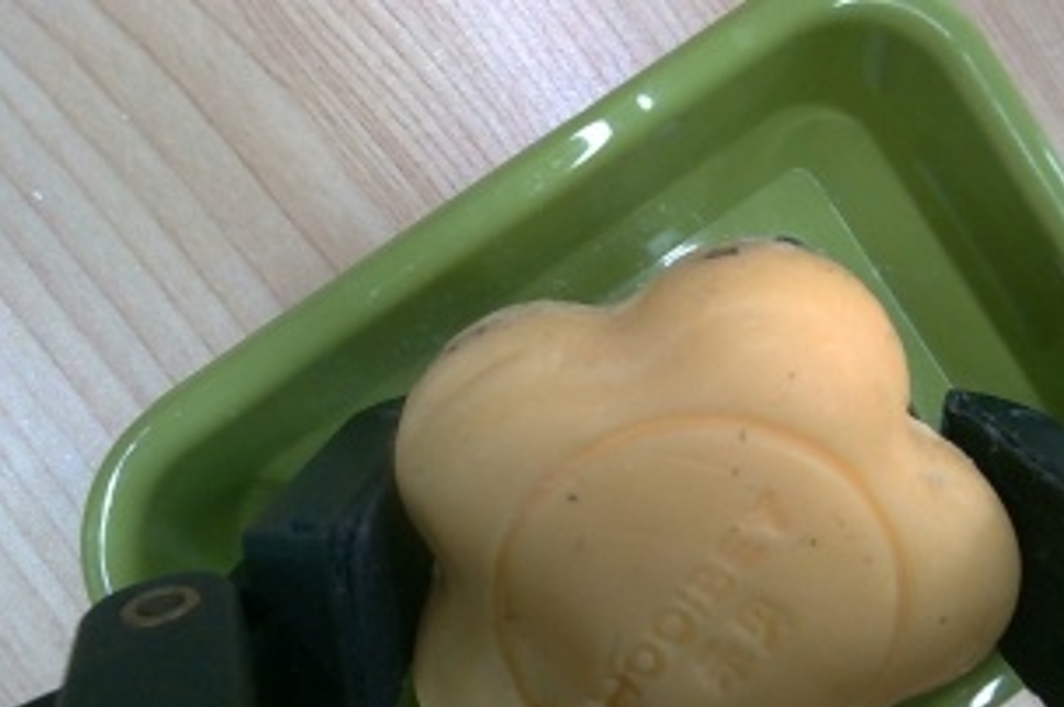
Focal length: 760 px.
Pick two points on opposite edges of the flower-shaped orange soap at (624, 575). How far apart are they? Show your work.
Actual size: about 5.6 cm
Edge pixels: (418, 634), (980, 474)
Size in pixels = sqrt((980 - 418)^2 + (634 - 474)^2) = 584 px
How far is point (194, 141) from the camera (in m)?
0.123
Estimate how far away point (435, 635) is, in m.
0.074
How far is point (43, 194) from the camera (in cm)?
12.1
